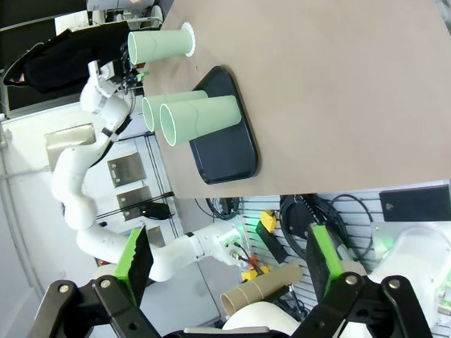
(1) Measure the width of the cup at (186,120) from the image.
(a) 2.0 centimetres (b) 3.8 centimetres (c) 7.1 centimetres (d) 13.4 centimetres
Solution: (c)
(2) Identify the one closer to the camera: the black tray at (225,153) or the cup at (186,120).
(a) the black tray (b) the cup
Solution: (b)
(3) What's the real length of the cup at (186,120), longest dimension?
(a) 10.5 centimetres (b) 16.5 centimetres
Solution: (b)
